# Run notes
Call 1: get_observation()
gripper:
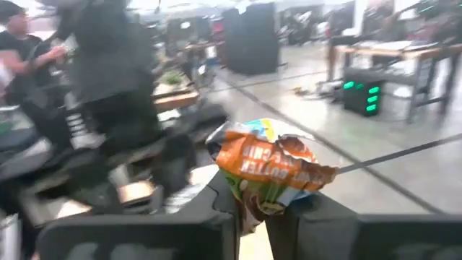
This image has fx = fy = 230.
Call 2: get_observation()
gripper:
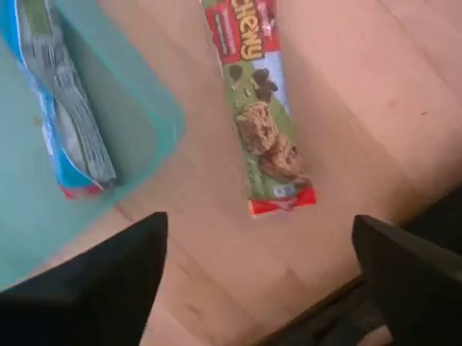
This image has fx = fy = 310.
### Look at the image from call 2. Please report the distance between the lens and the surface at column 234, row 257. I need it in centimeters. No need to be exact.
21

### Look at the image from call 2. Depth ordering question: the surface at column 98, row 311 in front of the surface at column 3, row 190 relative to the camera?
Yes

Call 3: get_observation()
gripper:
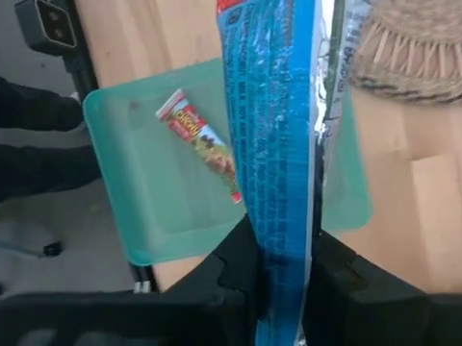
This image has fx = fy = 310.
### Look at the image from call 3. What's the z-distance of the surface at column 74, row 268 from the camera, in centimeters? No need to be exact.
123

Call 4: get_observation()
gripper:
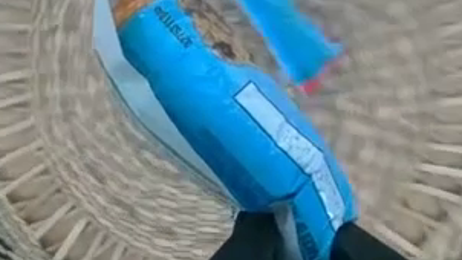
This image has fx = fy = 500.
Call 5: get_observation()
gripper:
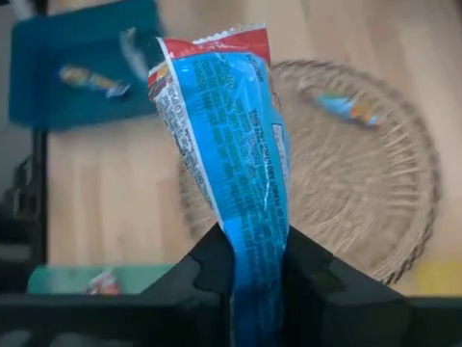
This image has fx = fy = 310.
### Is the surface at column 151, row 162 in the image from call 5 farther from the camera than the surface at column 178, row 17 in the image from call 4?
Yes

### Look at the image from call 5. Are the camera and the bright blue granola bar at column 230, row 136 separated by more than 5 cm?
Yes

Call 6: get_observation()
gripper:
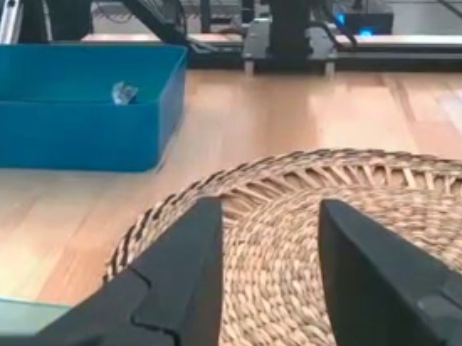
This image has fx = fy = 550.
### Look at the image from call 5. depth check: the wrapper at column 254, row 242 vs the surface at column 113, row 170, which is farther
surface at column 113, row 170

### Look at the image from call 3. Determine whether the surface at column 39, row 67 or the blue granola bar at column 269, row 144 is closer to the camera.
blue granola bar at column 269, row 144

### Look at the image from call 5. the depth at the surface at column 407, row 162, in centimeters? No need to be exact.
46

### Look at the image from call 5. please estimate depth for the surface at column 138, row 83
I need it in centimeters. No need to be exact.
53

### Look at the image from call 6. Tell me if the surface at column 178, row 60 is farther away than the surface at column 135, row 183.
Yes

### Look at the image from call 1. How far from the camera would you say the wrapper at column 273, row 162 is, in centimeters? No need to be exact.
7

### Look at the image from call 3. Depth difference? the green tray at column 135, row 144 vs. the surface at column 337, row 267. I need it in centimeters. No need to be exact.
32

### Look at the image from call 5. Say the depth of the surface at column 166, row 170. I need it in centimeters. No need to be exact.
50

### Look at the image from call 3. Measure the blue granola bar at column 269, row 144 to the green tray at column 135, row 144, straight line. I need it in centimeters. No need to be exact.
34

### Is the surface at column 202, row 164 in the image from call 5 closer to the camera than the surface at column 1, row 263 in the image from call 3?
Yes

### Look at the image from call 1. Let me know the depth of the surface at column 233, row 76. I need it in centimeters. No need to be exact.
591

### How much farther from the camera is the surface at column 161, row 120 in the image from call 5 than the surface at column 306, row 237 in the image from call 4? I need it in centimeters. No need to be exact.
42

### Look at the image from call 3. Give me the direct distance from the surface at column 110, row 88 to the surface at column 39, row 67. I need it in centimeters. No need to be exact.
110

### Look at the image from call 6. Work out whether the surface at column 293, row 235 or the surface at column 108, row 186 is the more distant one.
surface at column 108, row 186

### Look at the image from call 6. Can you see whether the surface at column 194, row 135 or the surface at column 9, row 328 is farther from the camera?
surface at column 194, row 135

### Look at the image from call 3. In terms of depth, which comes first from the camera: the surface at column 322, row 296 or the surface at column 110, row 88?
surface at column 322, row 296

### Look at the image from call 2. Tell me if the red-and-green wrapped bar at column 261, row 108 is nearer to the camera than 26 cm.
Yes

